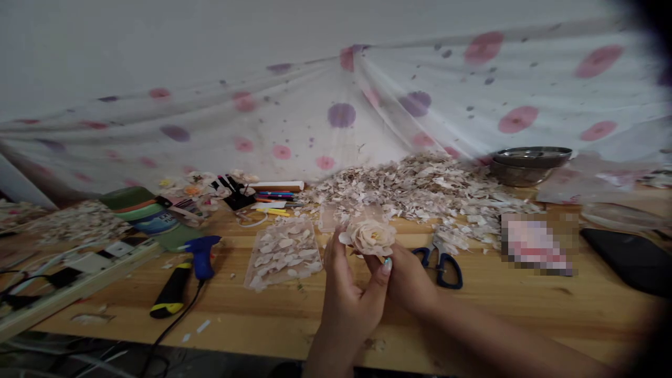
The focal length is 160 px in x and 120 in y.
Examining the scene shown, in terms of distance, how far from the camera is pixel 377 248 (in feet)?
0.539

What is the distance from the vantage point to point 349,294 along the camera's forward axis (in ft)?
0.539

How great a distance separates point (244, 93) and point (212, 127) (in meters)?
0.209

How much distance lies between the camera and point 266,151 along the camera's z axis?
0.644 meters

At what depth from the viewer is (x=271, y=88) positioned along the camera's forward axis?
49.4cm

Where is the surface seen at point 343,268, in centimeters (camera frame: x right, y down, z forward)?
(0.5, 11.1, 17.6)

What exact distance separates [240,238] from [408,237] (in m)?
0.452

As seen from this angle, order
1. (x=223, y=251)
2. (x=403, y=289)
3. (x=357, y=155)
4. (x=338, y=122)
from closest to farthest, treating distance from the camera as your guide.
(x=403, y=289) < (x=223, y=251) < (x=338, y=122) < (x=357, y=155)

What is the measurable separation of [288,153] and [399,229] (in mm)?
522

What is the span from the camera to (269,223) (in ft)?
1.678

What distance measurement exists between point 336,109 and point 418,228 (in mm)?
518

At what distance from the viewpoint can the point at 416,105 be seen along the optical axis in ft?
1.606

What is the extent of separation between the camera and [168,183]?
0.403 meters

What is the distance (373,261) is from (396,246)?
44 mm

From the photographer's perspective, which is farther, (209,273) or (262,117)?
(262,117)

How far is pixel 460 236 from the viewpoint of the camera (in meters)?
0.362

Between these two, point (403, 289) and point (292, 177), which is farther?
point (292, 177)

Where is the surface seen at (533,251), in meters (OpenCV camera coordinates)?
(0.369, 0.155, 0.310)

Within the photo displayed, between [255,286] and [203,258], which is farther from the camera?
[203,258]

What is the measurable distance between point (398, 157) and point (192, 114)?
2.461 ft

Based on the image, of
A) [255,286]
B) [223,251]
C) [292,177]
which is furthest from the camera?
[292,177]

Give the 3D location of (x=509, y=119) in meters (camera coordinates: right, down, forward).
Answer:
(0.517, -0.283, 0.498)

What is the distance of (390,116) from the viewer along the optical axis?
51.6 cm
